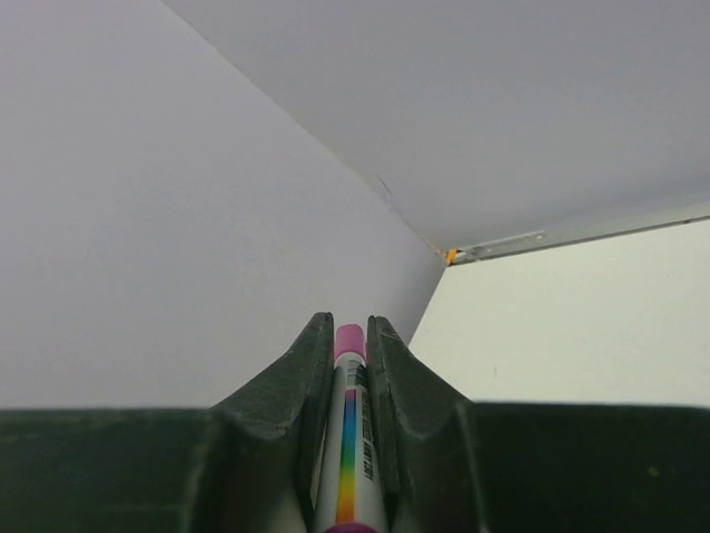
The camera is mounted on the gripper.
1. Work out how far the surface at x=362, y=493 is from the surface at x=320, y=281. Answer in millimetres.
682 millimetres.
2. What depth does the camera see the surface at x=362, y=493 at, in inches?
2.9 inches.
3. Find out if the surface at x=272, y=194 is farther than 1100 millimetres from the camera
No.
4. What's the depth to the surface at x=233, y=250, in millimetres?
684 millimetres.
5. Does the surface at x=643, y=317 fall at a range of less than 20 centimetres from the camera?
No.
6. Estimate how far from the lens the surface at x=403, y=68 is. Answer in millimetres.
582 millimetres.
